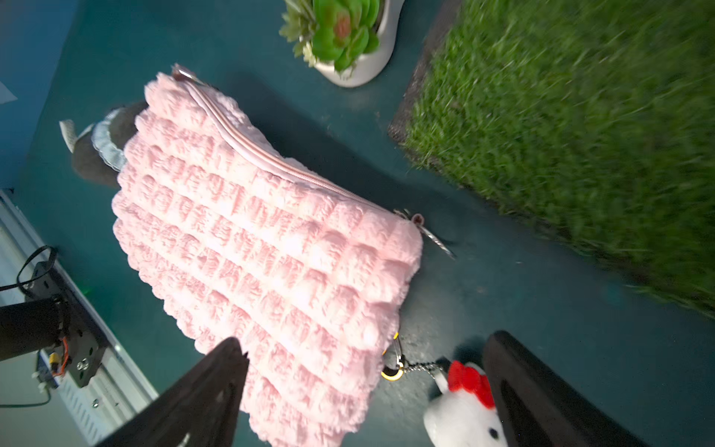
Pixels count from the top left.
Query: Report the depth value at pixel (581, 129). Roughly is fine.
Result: ~17cm
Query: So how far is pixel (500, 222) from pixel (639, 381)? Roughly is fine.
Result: ~12cm
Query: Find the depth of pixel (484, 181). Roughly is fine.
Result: ~19cm
